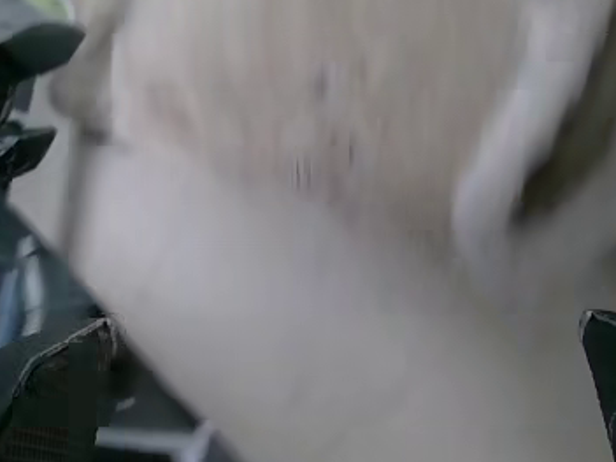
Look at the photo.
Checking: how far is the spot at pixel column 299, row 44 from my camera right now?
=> 21.4 cm.
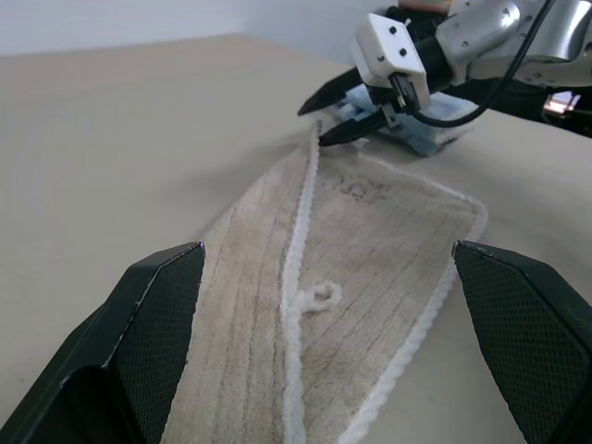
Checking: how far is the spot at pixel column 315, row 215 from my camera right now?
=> 28.9 cm.
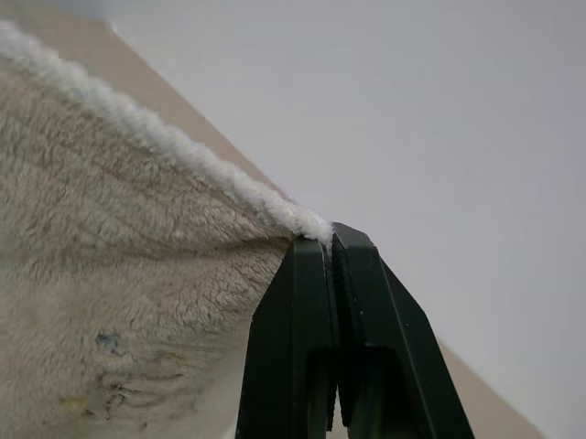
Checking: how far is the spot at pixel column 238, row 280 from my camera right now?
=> 9.1 cm.
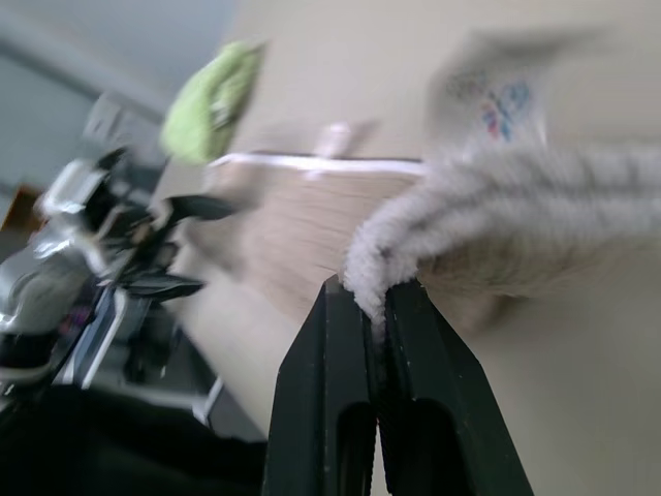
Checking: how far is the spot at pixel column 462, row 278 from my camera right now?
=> 9.5 cm.
